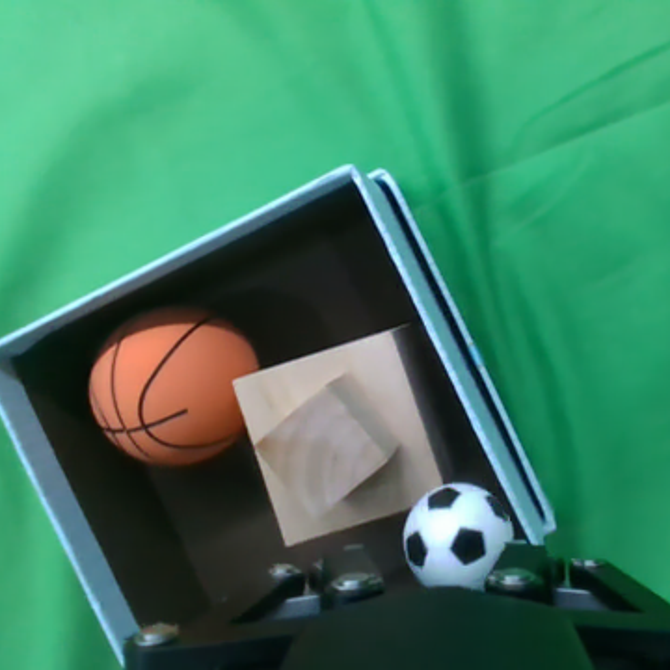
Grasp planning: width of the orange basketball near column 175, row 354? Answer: Roughly 50mm.
